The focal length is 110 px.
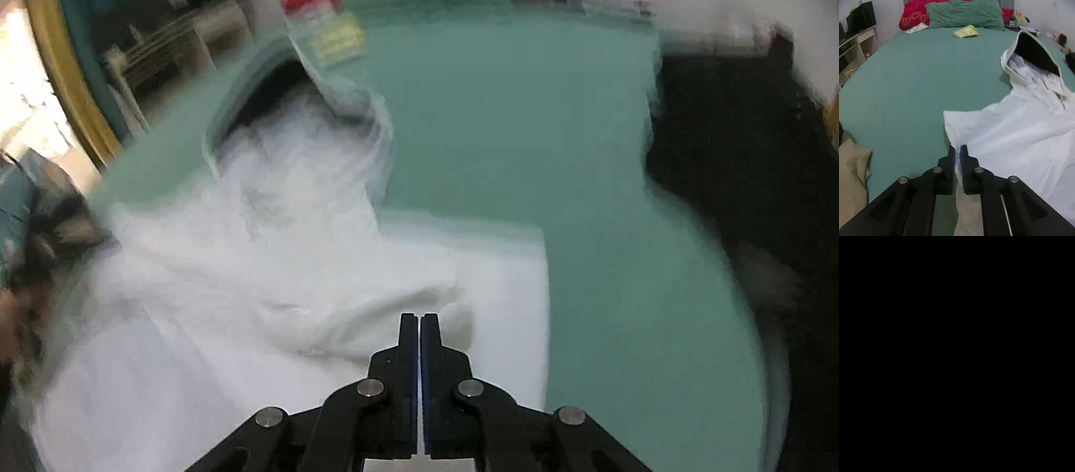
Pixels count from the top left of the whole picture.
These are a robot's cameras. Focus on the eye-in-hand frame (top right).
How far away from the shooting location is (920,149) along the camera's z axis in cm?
14.8

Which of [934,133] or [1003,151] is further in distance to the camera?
[934,133]

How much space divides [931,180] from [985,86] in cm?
19.9

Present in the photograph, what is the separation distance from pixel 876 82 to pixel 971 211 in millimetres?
373

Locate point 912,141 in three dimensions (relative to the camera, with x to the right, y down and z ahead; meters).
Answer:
(-0.066, 0.035, 0.154)

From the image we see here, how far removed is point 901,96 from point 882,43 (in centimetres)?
171.1

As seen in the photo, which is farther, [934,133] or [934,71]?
[934,71]

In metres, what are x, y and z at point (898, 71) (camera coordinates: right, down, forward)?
(-0.172, -0.138, 0.279)

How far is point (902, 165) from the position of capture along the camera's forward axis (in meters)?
0.133

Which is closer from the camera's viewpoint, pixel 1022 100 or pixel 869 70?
pixel 1022 100

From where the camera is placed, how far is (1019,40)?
0.210m

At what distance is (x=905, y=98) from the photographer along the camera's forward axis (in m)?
0.207

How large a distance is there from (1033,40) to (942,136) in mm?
330

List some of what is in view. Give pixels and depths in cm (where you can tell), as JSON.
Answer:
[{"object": "green bed sheet", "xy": [904, 87], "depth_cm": 23.0}, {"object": "red pillow", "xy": [913, 16]}, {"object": "yellow-green packet", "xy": [966, 31], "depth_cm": 43.1}, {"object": "beige cloth", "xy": [846, 172]}, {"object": "desk", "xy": [850, 47]}, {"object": "green pillow", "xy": [964, 14]}]

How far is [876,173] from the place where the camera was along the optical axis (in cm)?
12.3

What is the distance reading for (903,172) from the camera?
5.01 inches

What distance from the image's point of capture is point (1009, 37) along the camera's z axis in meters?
0.491

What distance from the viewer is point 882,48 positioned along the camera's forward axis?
51.2 cm
